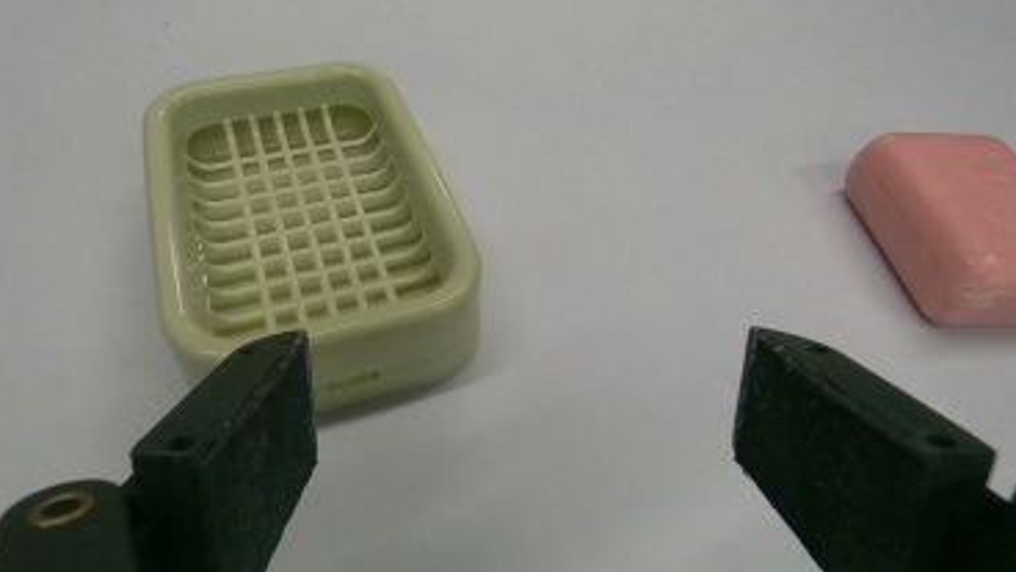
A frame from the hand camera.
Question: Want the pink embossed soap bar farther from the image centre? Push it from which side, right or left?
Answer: Left.

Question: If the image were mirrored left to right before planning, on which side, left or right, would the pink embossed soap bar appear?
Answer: Left.

